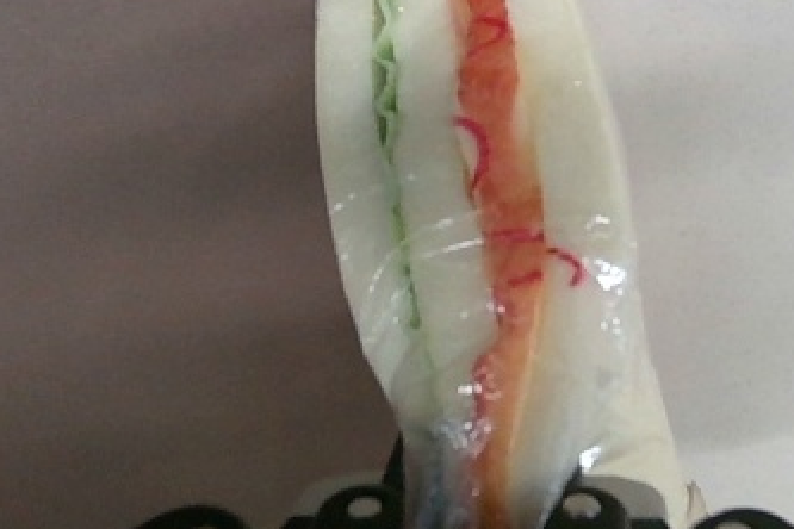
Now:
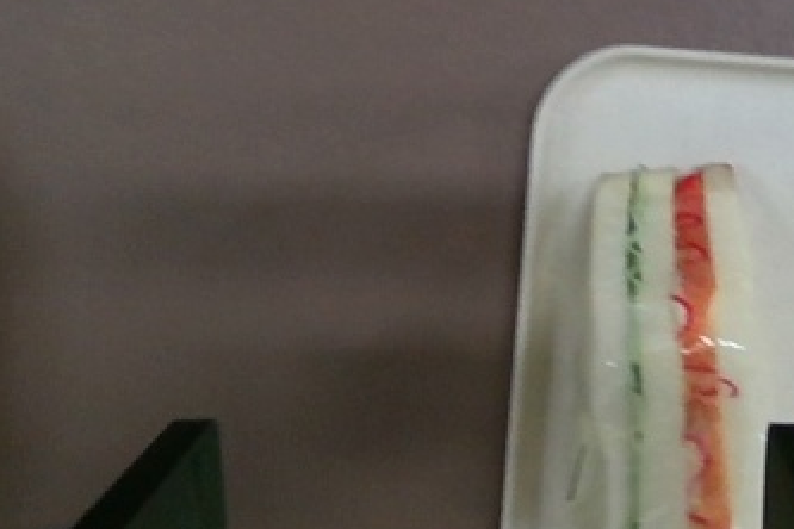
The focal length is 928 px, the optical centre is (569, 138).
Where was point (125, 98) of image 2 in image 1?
out of view
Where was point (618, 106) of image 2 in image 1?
out of view
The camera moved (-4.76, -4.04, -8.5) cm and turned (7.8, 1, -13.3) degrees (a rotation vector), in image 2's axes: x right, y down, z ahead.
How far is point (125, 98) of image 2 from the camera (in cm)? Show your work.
Match in image 1: out of view, so can't triangulate
Estimated depth ≈ 34.6 cm
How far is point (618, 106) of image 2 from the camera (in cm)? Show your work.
Match in image 1: out of view, so can't triangulate
Estimated depth ≈ 33.0 cm
